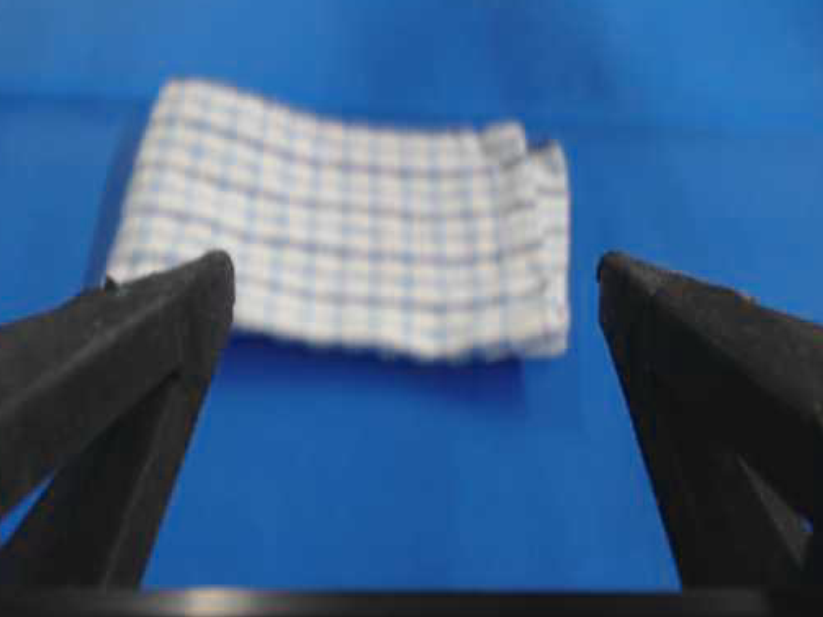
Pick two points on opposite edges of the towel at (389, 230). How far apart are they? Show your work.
True size ≈ 18.6 cm
Endpoints: (126, 194), (568, 255)
Apparent size = √((568 - 126)² + (255 - 194)²) = 446 px
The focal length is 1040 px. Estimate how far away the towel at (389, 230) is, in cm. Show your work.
Distance from the camera = focal length · true size / apparent size = 1040 · 18.6 / 446 = 43.4 cm
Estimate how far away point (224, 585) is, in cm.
33.2
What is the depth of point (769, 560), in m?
0.122
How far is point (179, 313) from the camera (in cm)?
13.9
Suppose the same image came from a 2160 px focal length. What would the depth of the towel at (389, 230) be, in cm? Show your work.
Distance from the camera = focal length · true size / apparent size = 2160 · 18.6 / 446 = 90.1 cm
